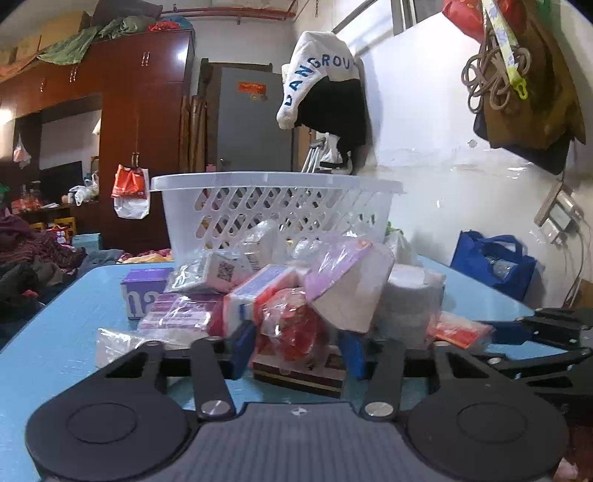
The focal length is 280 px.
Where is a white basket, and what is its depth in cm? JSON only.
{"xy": [211, 208], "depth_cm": 24.7}
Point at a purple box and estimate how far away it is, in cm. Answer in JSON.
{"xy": [143, 287], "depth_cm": 22.1}
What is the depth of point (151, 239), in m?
2.17
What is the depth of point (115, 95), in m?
1.70
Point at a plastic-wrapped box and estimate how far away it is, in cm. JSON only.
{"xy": [244, 303], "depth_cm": 15.1}
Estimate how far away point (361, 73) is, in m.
1.26
